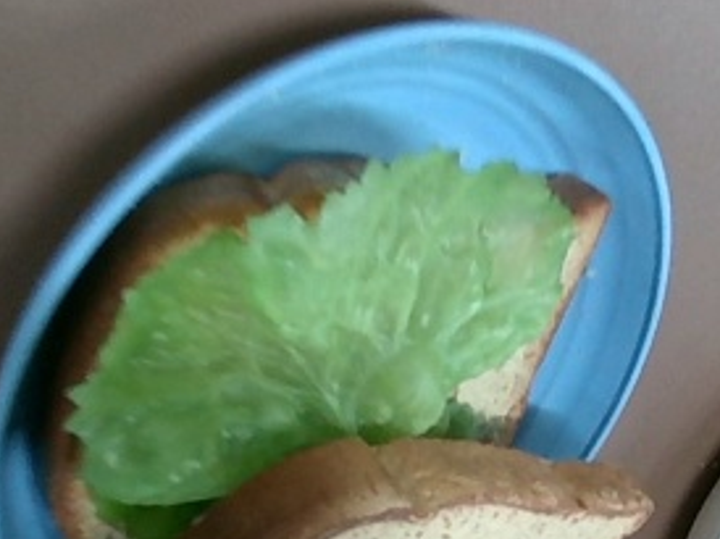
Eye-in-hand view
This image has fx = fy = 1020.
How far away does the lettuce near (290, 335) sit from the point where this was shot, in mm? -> Around 204 millimeters.
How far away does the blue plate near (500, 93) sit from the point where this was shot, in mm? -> Around 248 millimeters.
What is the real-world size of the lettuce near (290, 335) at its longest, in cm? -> Best guess, 10.4 centimeters.
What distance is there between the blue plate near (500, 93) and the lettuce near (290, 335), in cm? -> The distance is about 8.8 centimeters.
